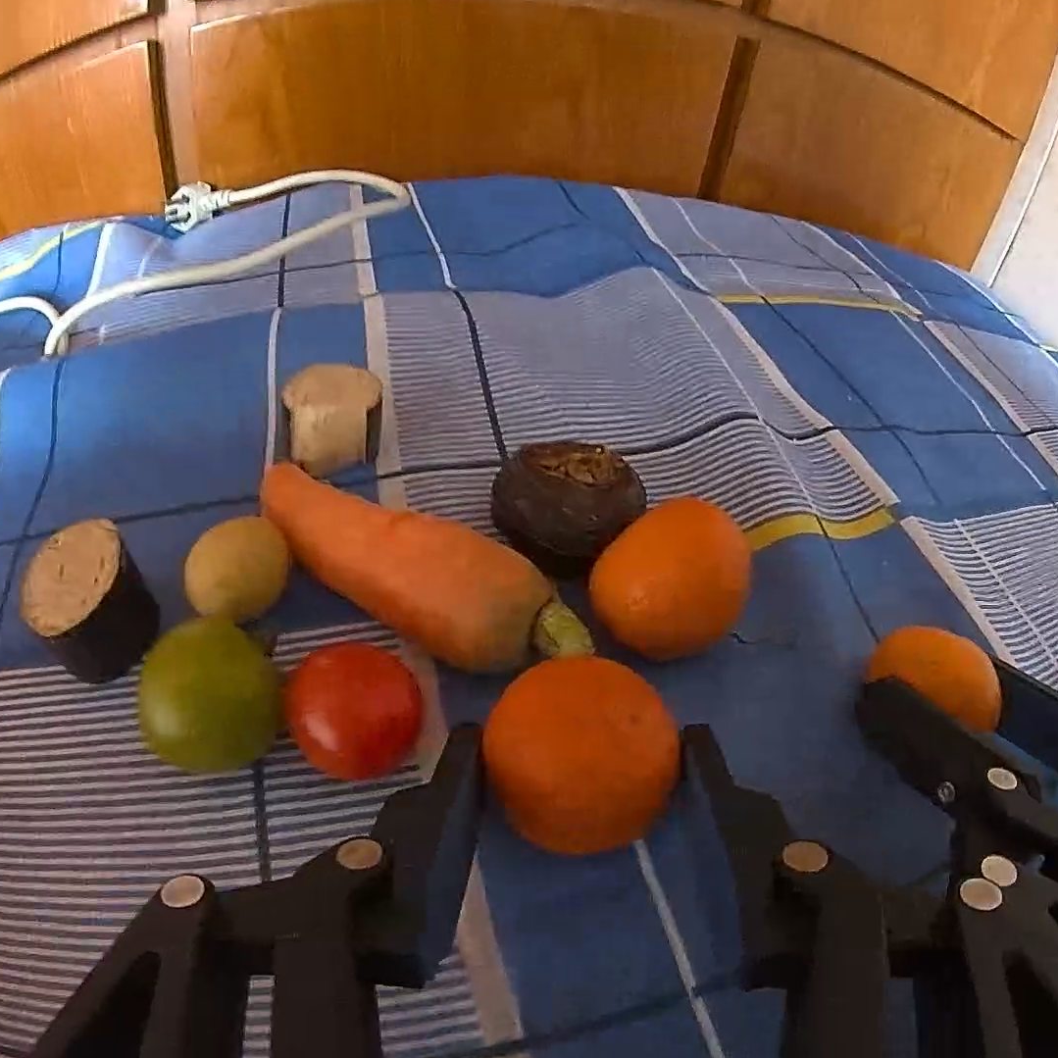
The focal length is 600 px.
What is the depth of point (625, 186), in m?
0.379
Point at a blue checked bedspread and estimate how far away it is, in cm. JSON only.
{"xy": [780, 370], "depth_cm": 24.9}
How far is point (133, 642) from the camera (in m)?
0.123
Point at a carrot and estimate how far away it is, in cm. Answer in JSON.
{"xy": [408, 568], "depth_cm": 13.1}
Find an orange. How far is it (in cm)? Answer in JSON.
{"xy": [581, 754], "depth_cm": 10.0}
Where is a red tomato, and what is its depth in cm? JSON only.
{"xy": [354, 708], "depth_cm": 11.3}
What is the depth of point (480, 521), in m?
0.172
